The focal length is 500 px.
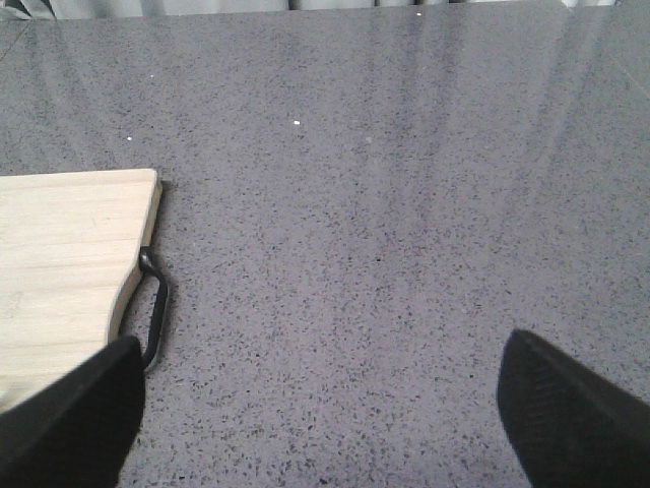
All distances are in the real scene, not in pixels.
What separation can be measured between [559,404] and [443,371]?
0.211 metres

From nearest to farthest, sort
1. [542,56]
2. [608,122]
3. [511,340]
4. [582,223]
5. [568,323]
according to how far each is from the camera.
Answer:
[511,340] < [568,323] < [582,223] < [608,122] < [542,56]

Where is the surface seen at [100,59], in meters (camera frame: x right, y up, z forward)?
(-0.256, 0.194, 0.561)

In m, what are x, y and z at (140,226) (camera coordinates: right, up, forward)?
(-0.135, 0.005, 0.358)

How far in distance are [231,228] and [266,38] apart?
30.7 centimetres

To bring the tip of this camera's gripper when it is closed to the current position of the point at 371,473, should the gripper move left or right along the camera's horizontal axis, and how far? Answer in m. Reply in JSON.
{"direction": "right", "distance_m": 0.021}

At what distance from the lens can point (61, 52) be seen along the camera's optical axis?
573 mm

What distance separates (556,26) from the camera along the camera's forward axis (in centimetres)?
59.5

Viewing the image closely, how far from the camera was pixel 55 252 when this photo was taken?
1.123 feet

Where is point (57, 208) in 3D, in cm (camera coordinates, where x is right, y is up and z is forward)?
(-20.1, 1.8, 37.1)

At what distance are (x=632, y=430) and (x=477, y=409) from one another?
0.221 metres

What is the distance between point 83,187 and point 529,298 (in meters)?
0.337

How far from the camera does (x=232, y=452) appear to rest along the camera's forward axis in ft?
0.877

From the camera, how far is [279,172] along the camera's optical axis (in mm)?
424

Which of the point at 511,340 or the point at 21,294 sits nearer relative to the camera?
the point at 511,340

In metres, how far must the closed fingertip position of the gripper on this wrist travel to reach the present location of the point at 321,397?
0.181

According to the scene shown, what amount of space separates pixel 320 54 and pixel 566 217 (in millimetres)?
323

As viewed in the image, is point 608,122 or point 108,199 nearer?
point 108,199

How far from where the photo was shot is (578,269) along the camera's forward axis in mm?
347

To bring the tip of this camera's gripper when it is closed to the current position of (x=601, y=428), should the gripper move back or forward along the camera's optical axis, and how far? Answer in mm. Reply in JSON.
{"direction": "back", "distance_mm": 36}

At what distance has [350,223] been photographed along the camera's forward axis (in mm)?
382

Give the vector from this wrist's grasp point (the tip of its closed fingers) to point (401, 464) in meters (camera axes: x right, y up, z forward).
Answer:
(0.037, -0.089, 0.145)

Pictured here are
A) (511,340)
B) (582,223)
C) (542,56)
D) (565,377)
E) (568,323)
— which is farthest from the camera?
(542,56)

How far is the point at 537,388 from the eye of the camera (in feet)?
0.332

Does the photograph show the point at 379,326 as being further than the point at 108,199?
No

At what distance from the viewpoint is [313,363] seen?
30.2cm

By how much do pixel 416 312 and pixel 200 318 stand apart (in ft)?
0.464
